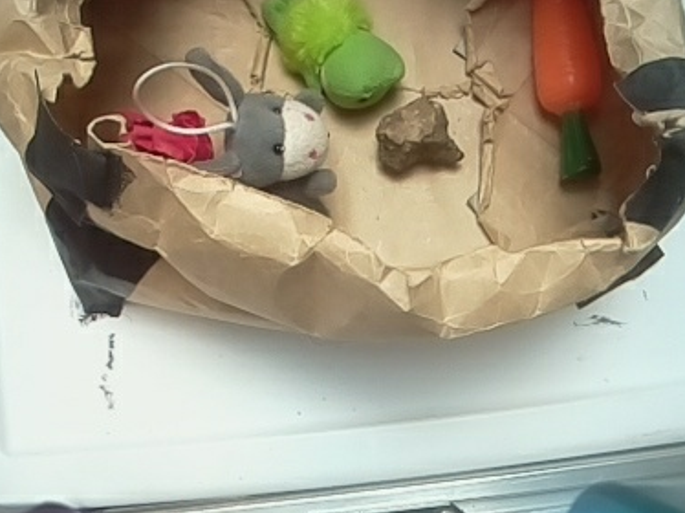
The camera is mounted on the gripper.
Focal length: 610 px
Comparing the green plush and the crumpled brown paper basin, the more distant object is the green plush.
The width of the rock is 34 millimetres.
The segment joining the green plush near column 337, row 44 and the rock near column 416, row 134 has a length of 58 millimetres.
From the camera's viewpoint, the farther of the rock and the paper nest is the rock.
